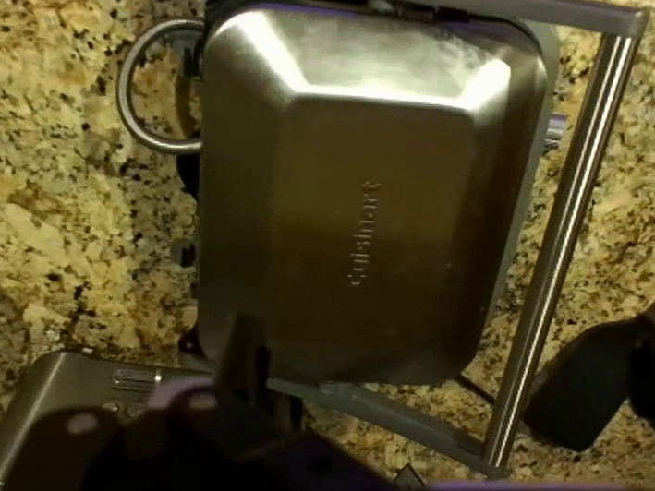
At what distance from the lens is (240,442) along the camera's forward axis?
10.1 cm

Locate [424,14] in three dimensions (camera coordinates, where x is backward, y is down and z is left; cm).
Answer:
(-43.5, -14.5, -6.1)

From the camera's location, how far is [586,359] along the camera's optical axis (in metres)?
0.683

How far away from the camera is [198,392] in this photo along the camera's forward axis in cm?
11.6

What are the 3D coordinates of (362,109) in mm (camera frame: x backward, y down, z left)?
(-426, -84, -22)

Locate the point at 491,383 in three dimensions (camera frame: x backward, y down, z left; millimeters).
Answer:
(-715, 147, -174)

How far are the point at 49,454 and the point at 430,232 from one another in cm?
38.7

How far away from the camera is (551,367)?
0.704 meters

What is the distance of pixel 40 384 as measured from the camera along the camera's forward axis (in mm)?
629

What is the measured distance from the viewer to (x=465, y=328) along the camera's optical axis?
1.685 ft

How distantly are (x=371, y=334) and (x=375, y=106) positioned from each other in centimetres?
17.0

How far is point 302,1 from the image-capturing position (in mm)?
429

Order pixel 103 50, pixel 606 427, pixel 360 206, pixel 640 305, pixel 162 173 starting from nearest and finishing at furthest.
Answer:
pixel 360 206 → pixel 103 50 → pixel 162 173 → pixel 640 305 → pixel 606 427

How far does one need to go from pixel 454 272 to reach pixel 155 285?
1.006 feet

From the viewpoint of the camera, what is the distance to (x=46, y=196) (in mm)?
609

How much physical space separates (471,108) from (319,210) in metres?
0.117

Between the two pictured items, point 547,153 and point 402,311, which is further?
point 547,153

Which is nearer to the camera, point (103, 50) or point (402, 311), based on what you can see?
point (402, 311)

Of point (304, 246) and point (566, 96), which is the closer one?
point (304, 246)

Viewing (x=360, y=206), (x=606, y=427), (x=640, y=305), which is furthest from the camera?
(x=606, y=427)

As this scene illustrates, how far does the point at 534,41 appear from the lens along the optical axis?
44.8 centimetres

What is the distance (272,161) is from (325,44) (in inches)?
3.10

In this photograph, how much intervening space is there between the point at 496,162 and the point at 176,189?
29.1cm
